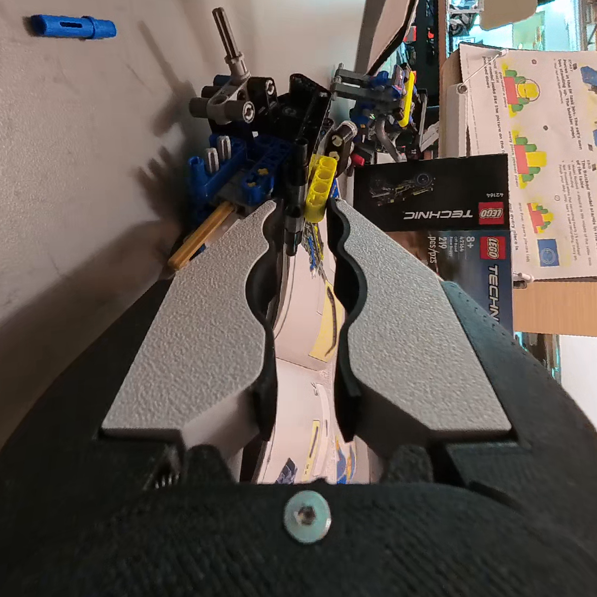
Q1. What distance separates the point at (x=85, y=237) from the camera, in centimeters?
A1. 11.3 centimeters, roughly.

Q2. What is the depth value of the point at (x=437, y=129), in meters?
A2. That's 0.464 meters.

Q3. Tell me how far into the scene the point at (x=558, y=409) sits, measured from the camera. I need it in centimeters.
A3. Its depth is about 7.0 centimeters.

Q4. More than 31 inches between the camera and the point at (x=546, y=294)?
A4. No.

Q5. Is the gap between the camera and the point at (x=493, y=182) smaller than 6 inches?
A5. No.

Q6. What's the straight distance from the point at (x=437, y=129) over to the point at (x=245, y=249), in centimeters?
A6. About 45.2 centimeters, straight-line.

